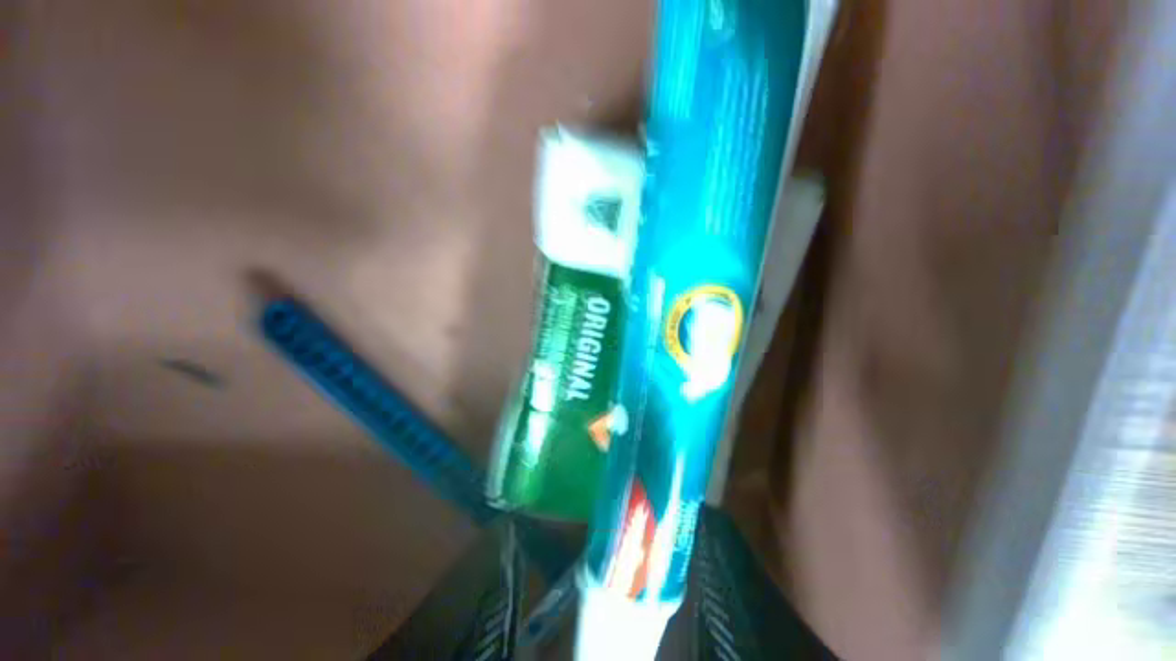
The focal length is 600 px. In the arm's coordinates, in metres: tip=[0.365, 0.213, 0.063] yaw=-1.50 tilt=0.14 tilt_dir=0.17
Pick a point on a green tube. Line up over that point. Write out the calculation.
Green tube: pixel (570, 386)
Where the gripper would land: (585, 433)
Gap right in the image ≈ -0.003 m
Gap up in the image ≈ 0.011 m
Image right, in the arm's axes = (cos(yaw), sin(yaw)) = (cos(-1.50), sin(-1.50)) = (0.071, -0.997)
Image up, in the arm's axes = (-sin(yaw), cos(yaw)) = (0.997, 0.071)
Move = gap right * image right + gap up * image up = -0.003 * (0.071, -0.997) + 0.011 * (0.997, 0.071) = (0.011, 0.004) m
Target = tip + move = (0.365, 0.213) + (0.011, 0.004) = (0.376, 0.217) m
Length of the move = sqrt(0.011^2 + 0.004^2) = 0.012 m
Lined up before moving (within 0.02 m)? 0.012 < 0.02, so yes
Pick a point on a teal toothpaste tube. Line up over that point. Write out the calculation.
Teal toothpaste tube: pixel (689, 274)
Where the gripper would land: (585, 433)
Gap right in the image ≈ 0.017 m
Gap up in the image ≈ 0.041 m
Image right, in the arm's axes = (cos(yaw), sin(yaw)) = (cos(-1.50), sin(-1.50)) = (0.071, -0.997)
Image up, in the arm's axes = (-sin(yaw), cos(yaw)) = (0.997, 0.071)
Move = gap right * image right + gap up * image up = 0.017 * (0.071, -0.997) + 0.041 * (0.997, 0.071) = (0.042, -0.014) m
Target = tip + move = (0.365, 0.213) + (0.042, -0.014) = (0.407, 0.199) m
Length of the move = sqrt(0.042^2 + (-0.014)^2) = 0.044 m
Lined up before moving (within 0.02 m)? 0.044 >= 0.02, so no
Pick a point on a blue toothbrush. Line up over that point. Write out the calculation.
Blue toothbrush: pixel (368, 397)
Where the gripper would land: (585, 433)
Gap right in the image ≈ -0.058 m
Gap up in the image ≈ -0.002 m
Image right, in the arm's axes = (cos(yaw), sin(yaw)) = (cos(-1.50), sin(-1.50)) = (0.071, -0.997)
Image up, in the arm's axes = (-sin(yaw), cos(yaw)) = (0.997, 0.071)
Move = gap right * image right + gap up * image up = -0.058 * (0.071, -0.997) + (-0.002) * (0.997, 0.071) = (-0.006, 0.058) m
Target = tip + move = (0.365, 0.213) + (-0.006, 0.058) = (0.359, 0.271) m
Length of the move = sqrt((-0.006)^2 + 0.058^2) = 0.058 m
Lined up before moving (within 0.02 m)? 0.058 >= 0.02, so no
